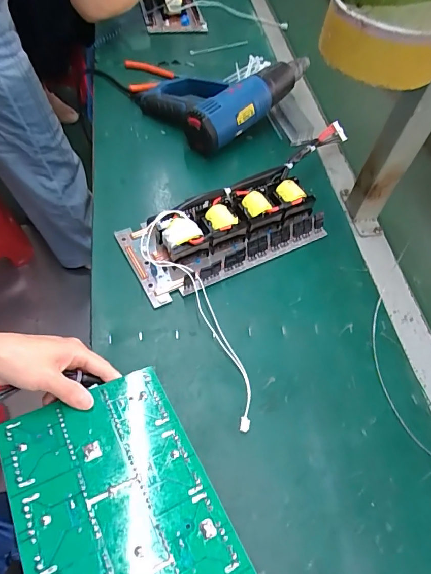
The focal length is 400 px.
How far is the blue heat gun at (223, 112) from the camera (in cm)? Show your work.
Endpoints: (136, 96), (307, 68)
Real size: about 32.4 cm
Size in the image = sqrt((307 - 136)^2 + (96 - 68)^2) = 173 px
Distance from the camera = focal length * real size / size in the image = 400 * 32.4 / 173 = 74.9 cm
